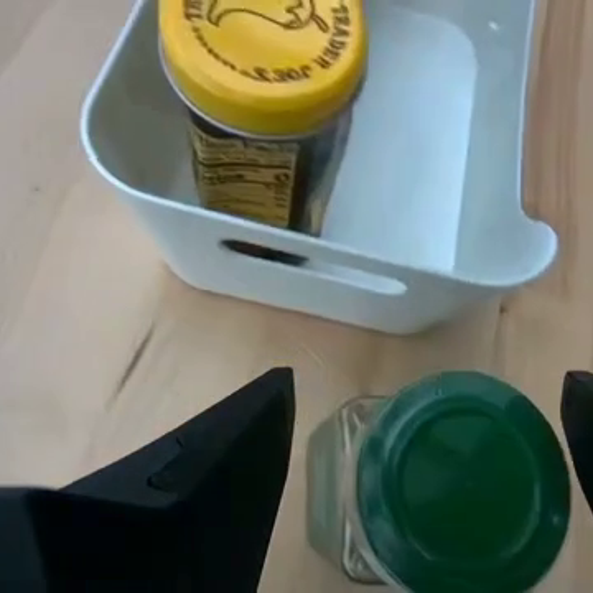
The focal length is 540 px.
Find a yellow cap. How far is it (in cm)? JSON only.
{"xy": [266, 56], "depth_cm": 12.3}
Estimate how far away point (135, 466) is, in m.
0.07
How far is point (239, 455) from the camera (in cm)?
7.4
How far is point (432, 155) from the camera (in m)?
0.26
